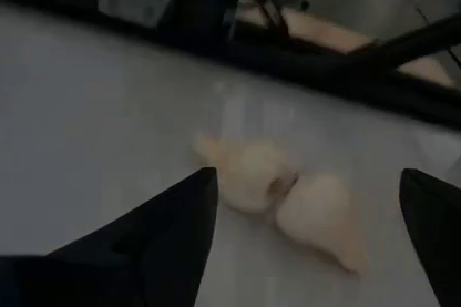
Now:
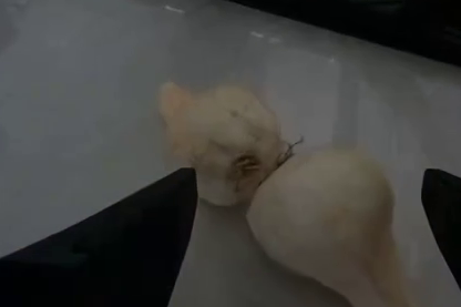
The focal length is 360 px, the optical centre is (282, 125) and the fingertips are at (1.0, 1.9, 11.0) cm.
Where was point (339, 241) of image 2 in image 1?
[337, 223]
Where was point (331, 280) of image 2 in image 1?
[332, 245]
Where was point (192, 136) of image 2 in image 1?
[246, 172]
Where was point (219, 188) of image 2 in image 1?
[261, 203]
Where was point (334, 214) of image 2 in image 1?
[334, 209]
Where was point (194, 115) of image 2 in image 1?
[243, 161]
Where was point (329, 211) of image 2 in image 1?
[332, 207]
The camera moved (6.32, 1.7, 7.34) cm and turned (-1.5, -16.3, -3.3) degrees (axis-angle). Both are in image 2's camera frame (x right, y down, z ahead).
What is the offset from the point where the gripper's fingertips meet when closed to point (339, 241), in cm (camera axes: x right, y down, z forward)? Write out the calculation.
In image 1: (337, 223)
Lens distortion: small
Without the rotation = (337, 223) rotated by (1.5, 16.3, 3.3) degrees = (443, 227)
Disparity in x = 443 − 339 = 104 px
Pixels from centre = 443 − 282 = 161 px
Depth = (focal length × move right − pixels from centre × move ahead) / disparity = (360 × 6.32 − 161 × 7.34) / 104 = (2275.2 − 1181.74) / 104 = 1093.46 / 104 = 10.5 cm
Right of the camera = (x − centre x) × depth / focal length = (339 − 282) × 10.5 / 360 = 1.7 cm
Down from the camera = (y − centre y) × depth / focal length = (241 − 125) × 10.5 / 360 = 3.4 cm
From the fingertips = (right, down, depth) − fingertips = (1.7, 3.4, 10.5) − (1.0, 1.9, 11.0) = (0.7, 1.5, -0.5) cm
Between the fingers? maybe
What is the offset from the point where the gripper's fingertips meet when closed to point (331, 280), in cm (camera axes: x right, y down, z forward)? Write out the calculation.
In image 1: (332, 245)
Lens distortion: small
Without the rotation = (332, 245) rotated by (1.5, 16.3, 3.3) degrees = (435, 250)
Disparity in x = 435 − 331 = 104 px
Pixels from centre = 435 − 282 = 153 px
Depth = (focal length × move right − pixels from centre × move ahead) / disparity = (360 × 6.32 − 153 × 7.34) / 104 = (2275.2 − 1123.02) / 104 = 1152.18 / 104 = 11.1 cm
Right of the camera = (x − centre x) × depth / focal length = (331 − 282) × 11.1 / 360 = 1.5 cm
Down from the camera = (y − centre y) × depth / focal length = (280 − 125) × 11.1 / 360 = 4.8 cm
From the fingertips = (right, down, depth) − fingertips = (1.5, 4.8, 11.1) − (1.0, 1.9, 11.0) = (0.5, 2.9, 0.1) cm
Between the fingers? no
